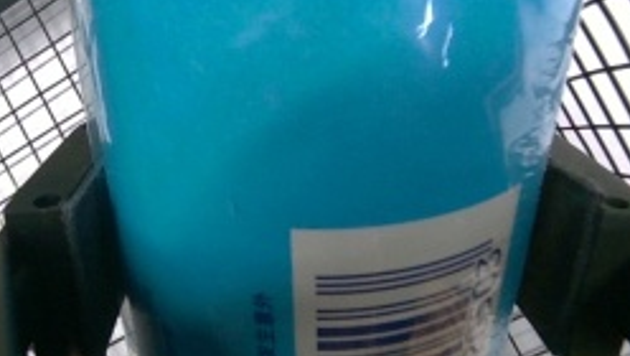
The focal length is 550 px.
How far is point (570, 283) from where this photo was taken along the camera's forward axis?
0.277ft

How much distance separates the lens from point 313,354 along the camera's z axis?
0.071 m

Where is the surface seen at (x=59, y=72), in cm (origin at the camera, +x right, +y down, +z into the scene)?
(-9.3, -3.8, 19.2)

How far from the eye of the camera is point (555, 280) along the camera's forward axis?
0.288 ft

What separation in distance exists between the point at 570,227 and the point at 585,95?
10.3cm

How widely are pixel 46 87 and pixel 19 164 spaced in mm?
31

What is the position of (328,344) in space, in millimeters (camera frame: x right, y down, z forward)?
(2, 21, 70)

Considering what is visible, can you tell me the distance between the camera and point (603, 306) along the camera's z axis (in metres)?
0.084

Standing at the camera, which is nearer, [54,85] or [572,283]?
[572,283]

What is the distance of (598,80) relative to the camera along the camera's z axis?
0.561 feet

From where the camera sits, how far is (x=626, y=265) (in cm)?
8.2

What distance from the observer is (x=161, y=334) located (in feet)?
0.253

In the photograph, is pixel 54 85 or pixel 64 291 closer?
pixel 64 291

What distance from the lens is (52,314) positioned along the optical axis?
3.04 inches

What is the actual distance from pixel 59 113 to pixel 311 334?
16.1 cm

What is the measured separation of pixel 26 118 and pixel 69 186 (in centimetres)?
13.9

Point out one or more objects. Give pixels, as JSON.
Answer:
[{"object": "blue tube", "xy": [331, 136]}]
